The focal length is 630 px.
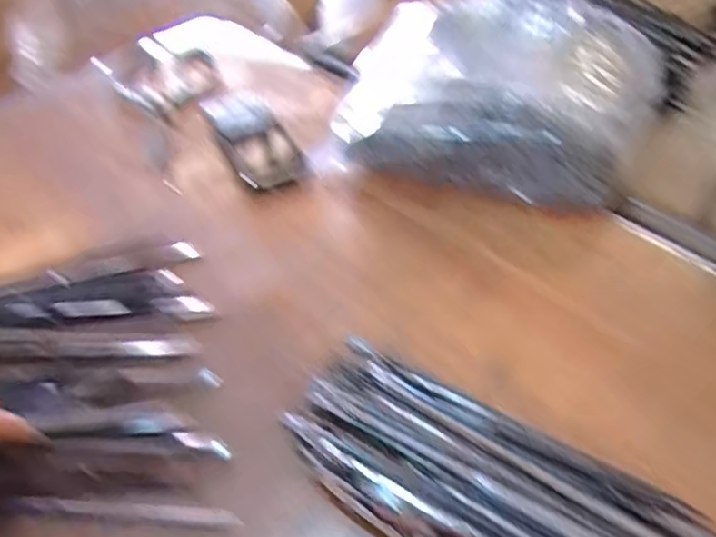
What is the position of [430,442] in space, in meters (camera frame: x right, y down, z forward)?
(0.037, 0.089, 0.321)

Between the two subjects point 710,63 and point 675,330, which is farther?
point 710,63

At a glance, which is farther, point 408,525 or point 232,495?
point 232,495

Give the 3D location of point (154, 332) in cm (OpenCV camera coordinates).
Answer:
(-12.5, 3.9, 38.8)

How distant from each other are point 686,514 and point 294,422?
0.635ft

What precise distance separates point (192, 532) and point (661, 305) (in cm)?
30.1

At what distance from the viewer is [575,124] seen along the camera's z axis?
1.386 feet

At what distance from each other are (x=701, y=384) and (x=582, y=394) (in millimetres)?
68

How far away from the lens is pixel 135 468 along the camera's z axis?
32.7cm

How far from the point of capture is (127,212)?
528mm

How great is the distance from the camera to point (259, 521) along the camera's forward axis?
306 mm

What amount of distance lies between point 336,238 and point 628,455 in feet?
0.76

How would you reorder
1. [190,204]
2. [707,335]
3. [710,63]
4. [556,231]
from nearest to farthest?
[707,335] < [556,231] < [190,204] < [710,63]

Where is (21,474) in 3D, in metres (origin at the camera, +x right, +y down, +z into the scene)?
(-0.171, 0.105, 0.322)

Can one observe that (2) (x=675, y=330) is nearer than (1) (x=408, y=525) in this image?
No

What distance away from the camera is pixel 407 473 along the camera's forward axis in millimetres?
309

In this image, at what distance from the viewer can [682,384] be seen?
0.35m

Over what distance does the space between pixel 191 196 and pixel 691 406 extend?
41.1 centimetres

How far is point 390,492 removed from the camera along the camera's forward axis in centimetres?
29.7

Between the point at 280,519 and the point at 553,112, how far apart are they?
304 millimetres

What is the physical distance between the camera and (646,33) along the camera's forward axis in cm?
53.8

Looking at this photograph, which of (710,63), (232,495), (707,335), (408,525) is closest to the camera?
(408,525)

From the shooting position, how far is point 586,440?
32.6cm
